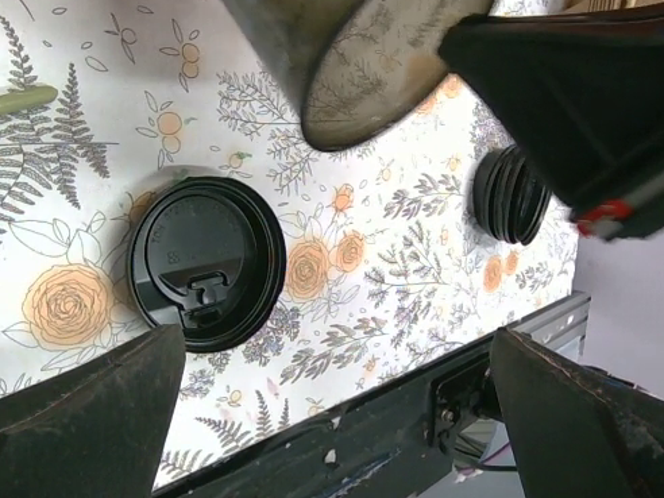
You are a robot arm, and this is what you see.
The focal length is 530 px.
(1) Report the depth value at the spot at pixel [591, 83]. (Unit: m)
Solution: 0.18
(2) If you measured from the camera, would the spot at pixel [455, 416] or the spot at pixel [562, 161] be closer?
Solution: spot at pixel [562, 161]
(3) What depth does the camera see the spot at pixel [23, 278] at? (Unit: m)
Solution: 0.23
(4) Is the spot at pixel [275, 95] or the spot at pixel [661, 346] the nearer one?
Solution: spot at pixel [275, 95]
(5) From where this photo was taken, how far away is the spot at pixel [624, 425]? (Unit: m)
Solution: 0.08
